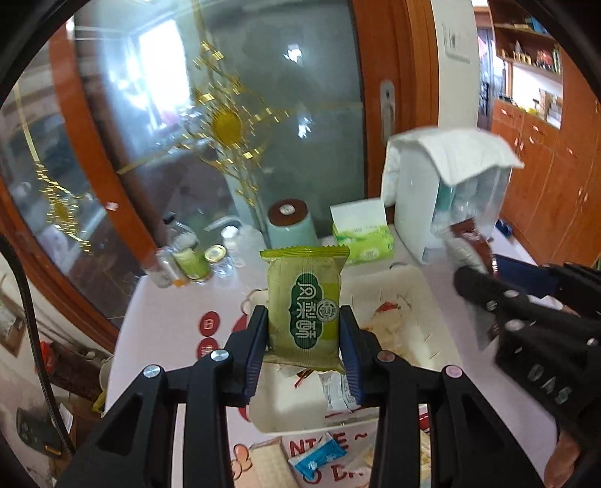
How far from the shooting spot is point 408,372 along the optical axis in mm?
64

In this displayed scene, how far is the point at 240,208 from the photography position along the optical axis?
21.60 inches

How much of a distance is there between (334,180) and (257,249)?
0.249 metres

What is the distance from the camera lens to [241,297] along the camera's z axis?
1.678 feet

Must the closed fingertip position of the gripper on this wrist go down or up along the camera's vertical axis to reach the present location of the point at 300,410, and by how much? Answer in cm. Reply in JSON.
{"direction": "down", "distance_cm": 22.3}

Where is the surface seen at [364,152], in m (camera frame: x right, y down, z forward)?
(0.156, -0.241, 0.494)

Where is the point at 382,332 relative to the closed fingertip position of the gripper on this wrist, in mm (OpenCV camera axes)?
(132, 88, 201)

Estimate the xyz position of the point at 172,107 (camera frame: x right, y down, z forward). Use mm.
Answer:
(-260, -300, 350)

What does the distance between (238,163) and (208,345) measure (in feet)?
1.294

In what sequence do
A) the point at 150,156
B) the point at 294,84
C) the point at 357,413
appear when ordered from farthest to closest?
1. the point at 150,156
2. the point at 294,84
3. the point at 357,413

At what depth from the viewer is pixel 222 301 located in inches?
20.04

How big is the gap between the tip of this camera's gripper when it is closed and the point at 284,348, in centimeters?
3.4

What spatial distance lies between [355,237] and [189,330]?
1.391ft

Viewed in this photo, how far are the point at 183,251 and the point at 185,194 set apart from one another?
137mm

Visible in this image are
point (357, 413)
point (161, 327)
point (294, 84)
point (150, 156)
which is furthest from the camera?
point (161, 327)

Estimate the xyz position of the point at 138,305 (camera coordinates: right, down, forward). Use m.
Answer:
(-0.455, 0.146, 0.531)

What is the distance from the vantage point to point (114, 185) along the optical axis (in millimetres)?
409

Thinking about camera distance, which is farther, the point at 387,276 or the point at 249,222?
the point at 249,222

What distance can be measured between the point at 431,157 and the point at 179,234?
20.79 inches

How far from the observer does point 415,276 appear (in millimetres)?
386

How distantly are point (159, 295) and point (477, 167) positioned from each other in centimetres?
79.0

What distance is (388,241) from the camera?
0.487m

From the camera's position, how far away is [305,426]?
29.7 cm

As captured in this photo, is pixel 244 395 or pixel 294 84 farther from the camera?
pixel 294 84

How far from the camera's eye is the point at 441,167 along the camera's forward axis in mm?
298

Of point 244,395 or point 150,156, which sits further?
point 150,156

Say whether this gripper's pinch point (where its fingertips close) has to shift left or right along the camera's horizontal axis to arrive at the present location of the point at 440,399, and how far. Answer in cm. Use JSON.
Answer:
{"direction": "right", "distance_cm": 4.7}
